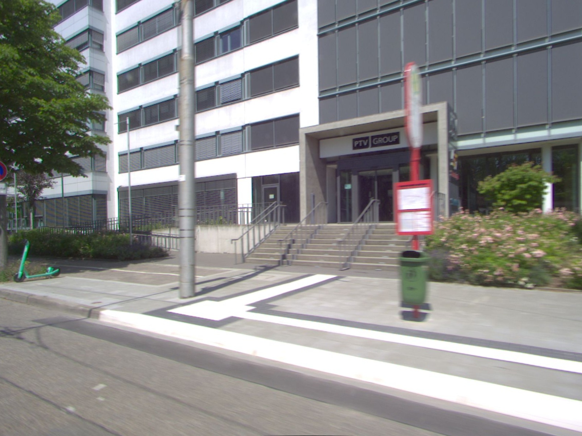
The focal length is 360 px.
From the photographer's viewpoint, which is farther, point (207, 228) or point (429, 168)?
point (207, 228)

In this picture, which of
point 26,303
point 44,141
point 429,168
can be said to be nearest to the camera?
point 26,303

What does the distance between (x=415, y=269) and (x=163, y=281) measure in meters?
7.09

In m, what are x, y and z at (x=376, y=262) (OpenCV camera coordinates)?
(2.55, 1.26, 10.46)

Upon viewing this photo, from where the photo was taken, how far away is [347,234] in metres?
10.7

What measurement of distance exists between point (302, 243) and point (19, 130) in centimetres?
952

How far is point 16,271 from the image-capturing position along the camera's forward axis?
11166 mm

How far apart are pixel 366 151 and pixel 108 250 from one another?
12.0m

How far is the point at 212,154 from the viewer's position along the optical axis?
23.6m

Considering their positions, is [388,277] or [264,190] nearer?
[388,277]

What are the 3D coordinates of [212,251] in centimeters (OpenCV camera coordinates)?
(-379, 158, 1750)

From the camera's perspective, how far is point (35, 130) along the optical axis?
12.7 metres

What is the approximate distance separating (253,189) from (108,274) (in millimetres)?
11271

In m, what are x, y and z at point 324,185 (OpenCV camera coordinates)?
(1.68, -1.55, 17.69)

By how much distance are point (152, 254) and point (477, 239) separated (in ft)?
43.1

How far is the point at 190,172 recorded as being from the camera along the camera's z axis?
724 cm

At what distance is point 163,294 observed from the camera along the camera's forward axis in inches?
305

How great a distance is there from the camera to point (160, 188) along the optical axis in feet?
86.7

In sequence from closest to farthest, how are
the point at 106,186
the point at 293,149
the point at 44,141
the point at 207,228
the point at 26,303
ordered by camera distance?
the point at 26,303 < the point at 44,141 < the point at 207,228 < the point at 293,149 < the point at 106,186

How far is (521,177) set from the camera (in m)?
10.2

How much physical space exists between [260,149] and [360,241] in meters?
11.4

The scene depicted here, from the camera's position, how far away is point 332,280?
8.73 meters
